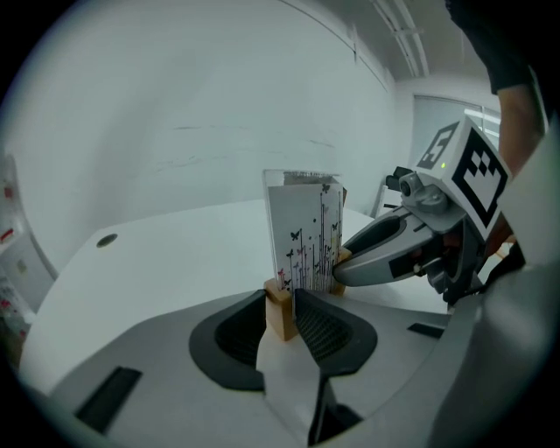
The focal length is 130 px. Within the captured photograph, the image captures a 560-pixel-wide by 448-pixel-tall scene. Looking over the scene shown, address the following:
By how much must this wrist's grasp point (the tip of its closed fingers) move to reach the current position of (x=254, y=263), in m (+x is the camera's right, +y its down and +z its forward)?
(-0.052, 0.014, 0.109)

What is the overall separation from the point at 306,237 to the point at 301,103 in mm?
889

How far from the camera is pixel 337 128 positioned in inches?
32.06

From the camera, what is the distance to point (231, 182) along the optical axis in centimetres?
61.7

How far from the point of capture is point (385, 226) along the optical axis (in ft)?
0.428

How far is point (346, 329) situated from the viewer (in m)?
0.054

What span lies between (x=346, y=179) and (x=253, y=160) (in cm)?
88.2

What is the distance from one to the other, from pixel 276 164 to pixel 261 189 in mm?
170

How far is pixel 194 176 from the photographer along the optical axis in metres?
0.515

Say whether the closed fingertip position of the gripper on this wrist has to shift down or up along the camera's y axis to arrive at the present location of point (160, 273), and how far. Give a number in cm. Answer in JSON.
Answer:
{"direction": "down", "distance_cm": 2.7}

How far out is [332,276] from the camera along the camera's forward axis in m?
0.125

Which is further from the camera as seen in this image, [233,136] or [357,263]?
[233,136]

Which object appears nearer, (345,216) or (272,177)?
(272,177)

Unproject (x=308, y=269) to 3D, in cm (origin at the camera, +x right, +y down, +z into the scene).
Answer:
(2.3, 3.7, 10.5)

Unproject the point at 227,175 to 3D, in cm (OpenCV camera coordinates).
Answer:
(-25.7, -23.9, 59.3)

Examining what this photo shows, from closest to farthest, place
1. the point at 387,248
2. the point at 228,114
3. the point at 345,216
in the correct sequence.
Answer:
1. the point at 387,248
2. the point at 345,216
3. the point at 228,114

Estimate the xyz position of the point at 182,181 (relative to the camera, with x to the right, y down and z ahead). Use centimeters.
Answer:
(-43.3, -19.2, 49.4)

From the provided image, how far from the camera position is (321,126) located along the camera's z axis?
2.441 feet

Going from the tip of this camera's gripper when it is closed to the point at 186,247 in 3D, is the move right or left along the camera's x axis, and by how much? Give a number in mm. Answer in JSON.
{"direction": "left", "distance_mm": 198}

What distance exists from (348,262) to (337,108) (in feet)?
3.769

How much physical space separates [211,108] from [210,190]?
37.5 centimetres

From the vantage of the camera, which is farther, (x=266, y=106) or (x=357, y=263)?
(x=266, y=106)

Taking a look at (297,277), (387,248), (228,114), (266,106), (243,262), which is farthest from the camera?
(266,106)

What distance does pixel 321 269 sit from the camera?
114 millimetres

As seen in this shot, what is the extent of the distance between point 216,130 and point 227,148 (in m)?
0.093

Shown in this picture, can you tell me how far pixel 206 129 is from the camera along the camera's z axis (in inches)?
18.00

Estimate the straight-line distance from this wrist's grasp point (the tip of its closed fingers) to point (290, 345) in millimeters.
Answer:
77
